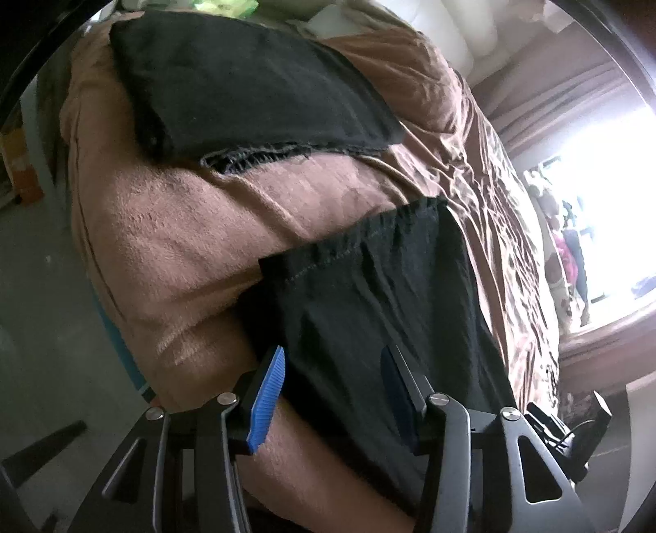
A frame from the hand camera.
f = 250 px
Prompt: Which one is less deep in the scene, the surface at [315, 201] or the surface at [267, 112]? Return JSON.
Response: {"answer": "surface at [267, 112]"}

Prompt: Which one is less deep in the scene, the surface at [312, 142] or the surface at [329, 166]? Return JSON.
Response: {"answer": "surface at [312, 142]"}

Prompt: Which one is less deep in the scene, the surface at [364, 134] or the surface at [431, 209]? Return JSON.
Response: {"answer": "surface at [364, 134]"}

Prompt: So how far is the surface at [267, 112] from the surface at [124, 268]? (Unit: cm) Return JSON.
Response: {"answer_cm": 12.4}

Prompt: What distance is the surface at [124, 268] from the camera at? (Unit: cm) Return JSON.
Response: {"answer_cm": 8.8}

